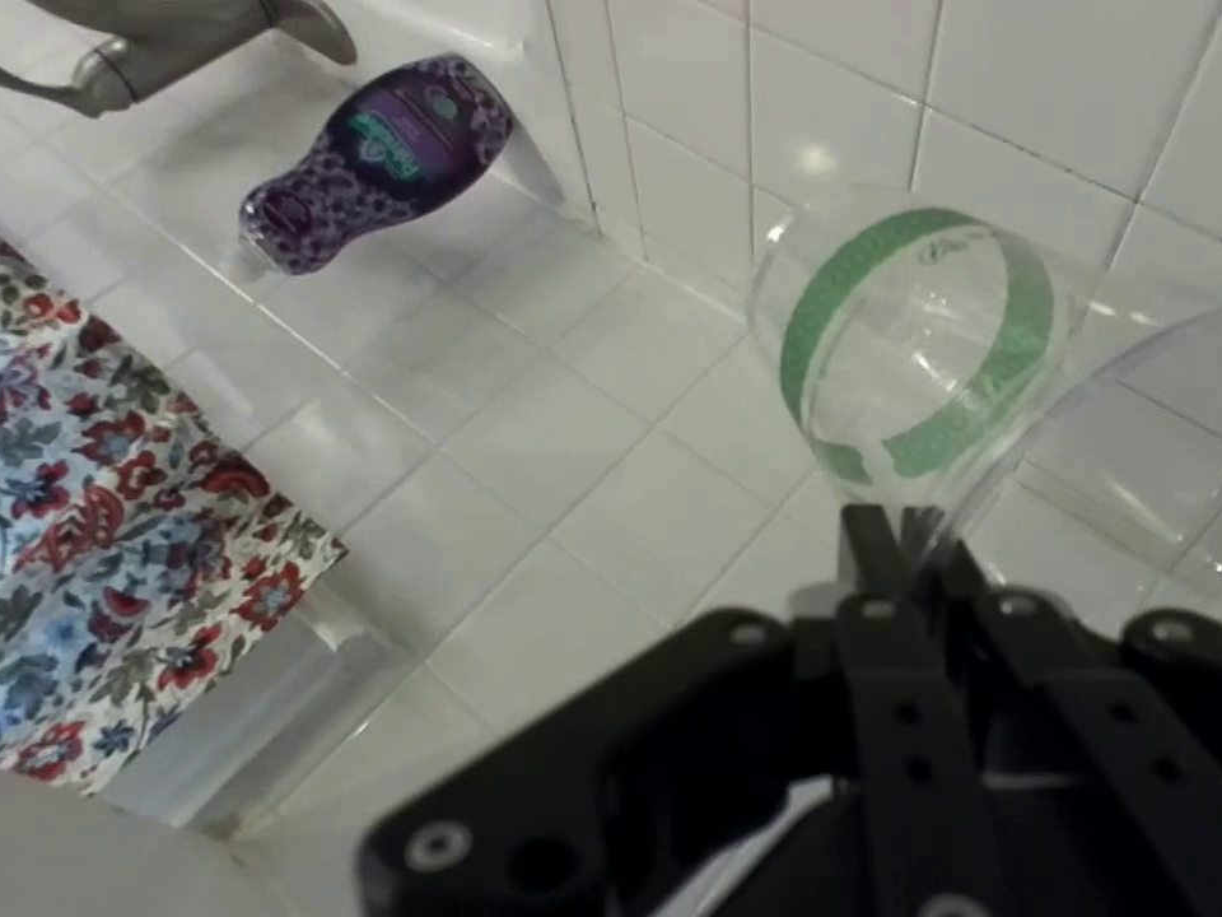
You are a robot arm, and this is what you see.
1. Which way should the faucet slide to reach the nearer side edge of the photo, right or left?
Left
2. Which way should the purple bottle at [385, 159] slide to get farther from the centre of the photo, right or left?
Left
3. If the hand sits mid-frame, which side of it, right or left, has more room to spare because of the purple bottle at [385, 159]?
Right
